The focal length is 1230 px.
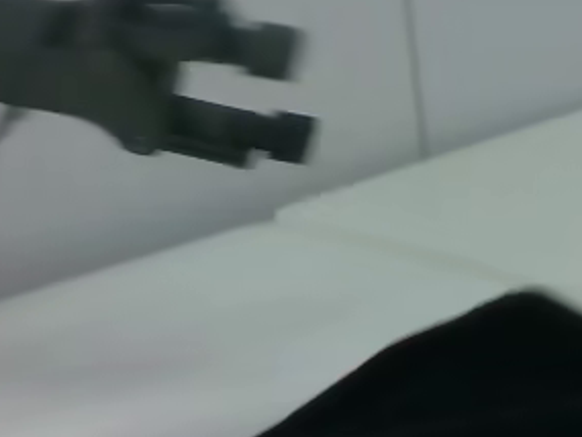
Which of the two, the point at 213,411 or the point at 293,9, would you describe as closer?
the point at 213,411

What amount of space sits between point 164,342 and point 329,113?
364mm

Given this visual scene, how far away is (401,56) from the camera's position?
1.043 metres

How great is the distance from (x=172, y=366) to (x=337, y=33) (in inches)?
16.80

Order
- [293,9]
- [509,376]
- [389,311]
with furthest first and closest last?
[293,9], [389,311], [509,376]

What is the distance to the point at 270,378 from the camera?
62.5 cm

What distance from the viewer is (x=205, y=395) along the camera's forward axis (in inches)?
24.39

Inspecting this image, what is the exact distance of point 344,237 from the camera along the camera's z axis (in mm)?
854

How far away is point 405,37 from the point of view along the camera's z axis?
104.2 centimetres

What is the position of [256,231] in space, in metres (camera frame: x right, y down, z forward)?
(-0.025, 0.010, 0.907)

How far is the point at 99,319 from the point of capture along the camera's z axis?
0.769 metres

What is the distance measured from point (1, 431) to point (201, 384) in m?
0.099

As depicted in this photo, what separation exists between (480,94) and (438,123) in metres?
0.051

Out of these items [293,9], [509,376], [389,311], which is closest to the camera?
[509,376]

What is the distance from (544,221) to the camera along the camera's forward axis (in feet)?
2.651

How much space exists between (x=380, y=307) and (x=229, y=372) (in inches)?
4.09

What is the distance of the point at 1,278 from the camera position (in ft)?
3.008

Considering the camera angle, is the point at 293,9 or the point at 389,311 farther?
the point at 293,9

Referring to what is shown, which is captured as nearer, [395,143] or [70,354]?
[70,354]

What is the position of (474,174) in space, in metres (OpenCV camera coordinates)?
(0.144, -0.034, 0.965)

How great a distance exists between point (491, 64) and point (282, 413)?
59.0 centimetres

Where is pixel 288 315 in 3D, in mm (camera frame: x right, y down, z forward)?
(-1, 56, 715)

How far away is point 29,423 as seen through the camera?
24.62 inches
